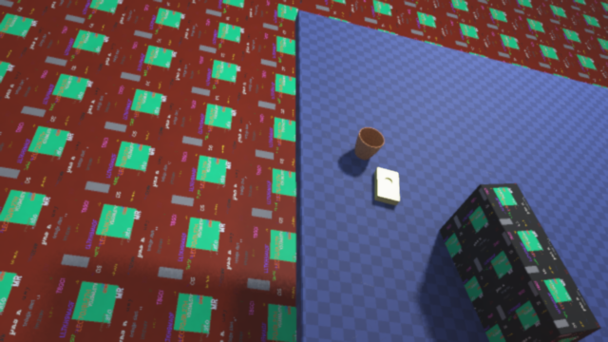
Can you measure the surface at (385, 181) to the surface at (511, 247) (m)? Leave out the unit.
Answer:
0.25
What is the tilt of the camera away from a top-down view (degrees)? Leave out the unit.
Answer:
43
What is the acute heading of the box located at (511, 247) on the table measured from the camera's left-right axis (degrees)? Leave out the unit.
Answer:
75
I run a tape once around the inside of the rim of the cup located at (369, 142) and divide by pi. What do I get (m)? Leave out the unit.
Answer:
0.05
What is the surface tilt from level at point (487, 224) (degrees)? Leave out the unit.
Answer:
90
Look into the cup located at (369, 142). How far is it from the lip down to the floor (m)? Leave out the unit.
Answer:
0.04
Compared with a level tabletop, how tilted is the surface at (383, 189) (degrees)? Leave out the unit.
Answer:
1
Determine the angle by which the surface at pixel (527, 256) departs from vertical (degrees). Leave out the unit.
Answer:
90
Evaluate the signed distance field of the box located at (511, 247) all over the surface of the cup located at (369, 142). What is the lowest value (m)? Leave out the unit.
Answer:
0.17
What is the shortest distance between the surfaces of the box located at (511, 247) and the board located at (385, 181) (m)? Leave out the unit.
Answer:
0.08
